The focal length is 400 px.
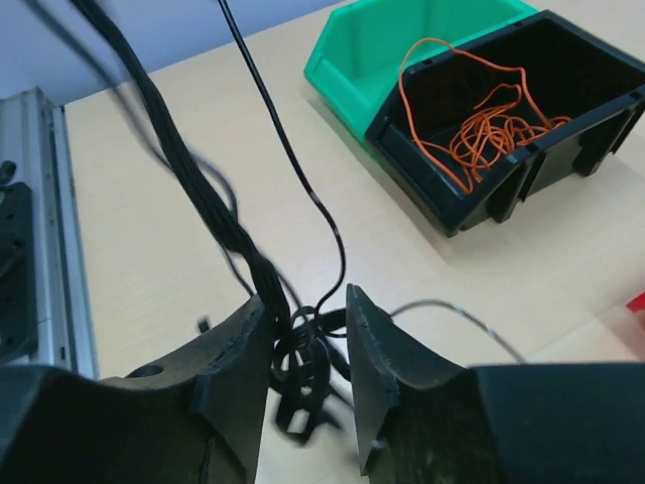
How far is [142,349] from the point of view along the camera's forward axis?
284 millimetres

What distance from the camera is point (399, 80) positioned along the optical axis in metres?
0.298

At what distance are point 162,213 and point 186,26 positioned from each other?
1.013 feet

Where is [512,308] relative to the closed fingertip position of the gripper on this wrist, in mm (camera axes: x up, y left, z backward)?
(-23, -132, -119)

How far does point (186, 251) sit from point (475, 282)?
22.7 centimetres

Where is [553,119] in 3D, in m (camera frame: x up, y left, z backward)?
(0.111, -0.202, -0.348)

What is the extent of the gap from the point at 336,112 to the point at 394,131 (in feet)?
0.263

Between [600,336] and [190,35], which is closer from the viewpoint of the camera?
[600,336]

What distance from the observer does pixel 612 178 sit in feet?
1.047

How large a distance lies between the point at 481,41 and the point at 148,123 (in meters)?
0.344

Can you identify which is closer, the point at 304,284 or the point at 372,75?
the point at 304,284

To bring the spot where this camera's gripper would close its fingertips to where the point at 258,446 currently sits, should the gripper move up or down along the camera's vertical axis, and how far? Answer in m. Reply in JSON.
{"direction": "down", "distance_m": 0.032}

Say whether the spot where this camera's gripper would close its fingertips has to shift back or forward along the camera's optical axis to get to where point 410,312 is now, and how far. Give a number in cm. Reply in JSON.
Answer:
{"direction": "forward", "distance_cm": 12.6}

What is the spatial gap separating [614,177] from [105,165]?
18.48 inches

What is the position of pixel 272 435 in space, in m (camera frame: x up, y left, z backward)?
(-0.115, 0.031, -0.241)

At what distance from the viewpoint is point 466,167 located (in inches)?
13.15

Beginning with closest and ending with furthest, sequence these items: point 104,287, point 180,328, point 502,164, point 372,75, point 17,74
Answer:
point 502,164 < point 180,328 < point 104,287 < point 372,75 < point 17,74

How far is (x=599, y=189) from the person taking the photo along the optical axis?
1.033 ft

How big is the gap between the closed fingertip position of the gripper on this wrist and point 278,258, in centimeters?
16.8

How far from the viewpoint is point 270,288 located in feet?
0.437

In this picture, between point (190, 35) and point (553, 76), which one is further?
point (190, 35)

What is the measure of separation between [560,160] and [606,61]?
8.4 cm

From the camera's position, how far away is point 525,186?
275 millimetres

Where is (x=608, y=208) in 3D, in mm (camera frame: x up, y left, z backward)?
(28, -219, -303)

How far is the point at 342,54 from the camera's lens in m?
0.388

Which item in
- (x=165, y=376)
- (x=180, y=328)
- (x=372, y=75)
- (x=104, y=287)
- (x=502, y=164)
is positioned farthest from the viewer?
(x=372, y=75)

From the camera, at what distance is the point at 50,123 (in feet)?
1.568
